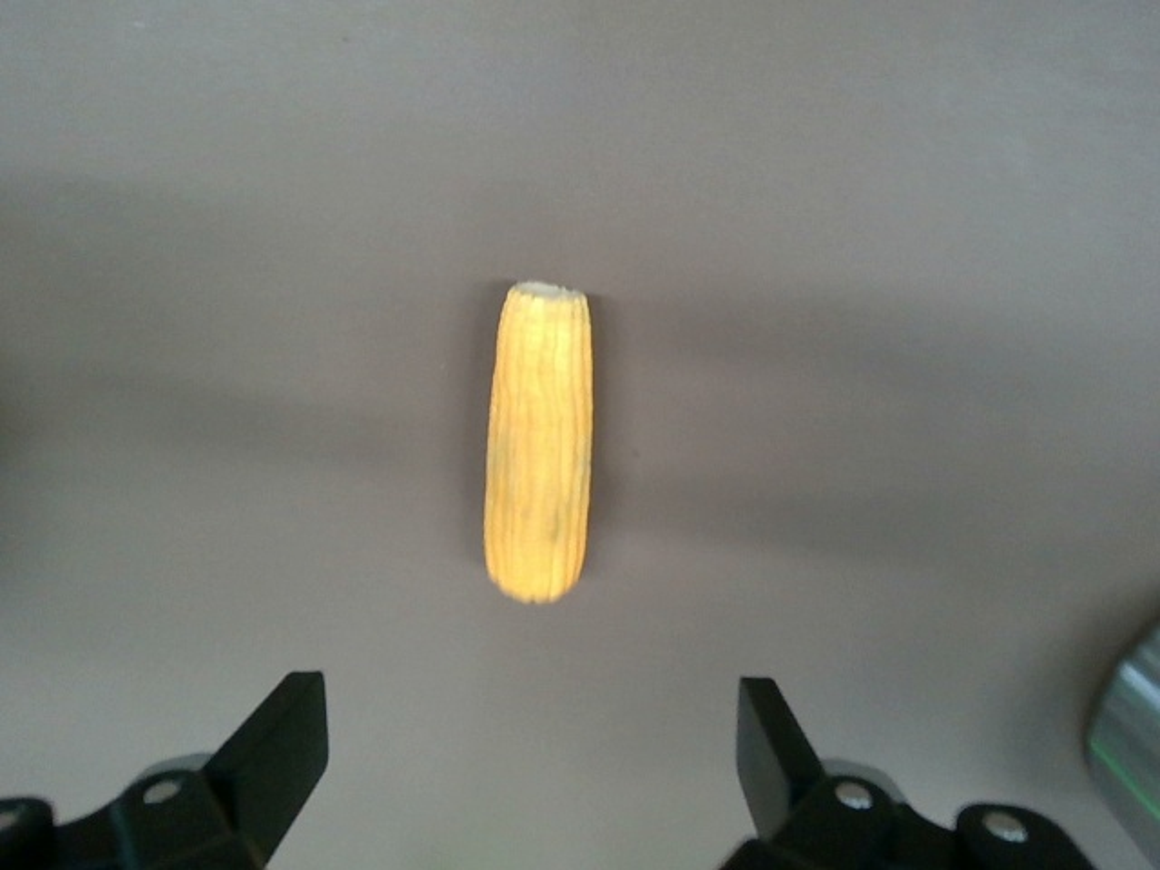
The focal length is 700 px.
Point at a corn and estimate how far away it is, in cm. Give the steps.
Pixel: (539, 443)
Endpoints: (486, 440), (591, 445)
Size in the image = √((591 - 486)² + (445 - 440)²) = 105 px
Actual size ≈ 4.9 cm
Distance from the camera = focal length × actual size / size in the image = 700 × 4.9 / 105 = 32.7 cm
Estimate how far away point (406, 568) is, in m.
0.39
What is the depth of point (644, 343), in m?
0.34
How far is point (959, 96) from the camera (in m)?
0.30
